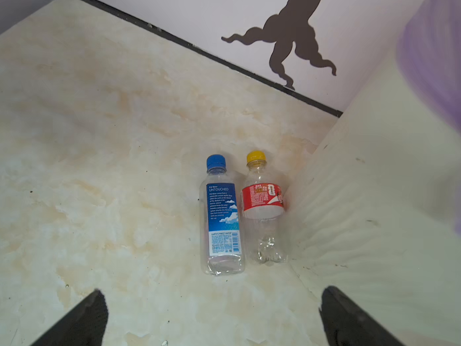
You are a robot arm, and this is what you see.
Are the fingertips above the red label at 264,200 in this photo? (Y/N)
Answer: N
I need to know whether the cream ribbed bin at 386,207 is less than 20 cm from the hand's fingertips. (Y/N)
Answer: Y
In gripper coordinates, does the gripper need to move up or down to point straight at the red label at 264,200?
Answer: down
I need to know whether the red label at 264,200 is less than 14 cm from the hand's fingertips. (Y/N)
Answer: N
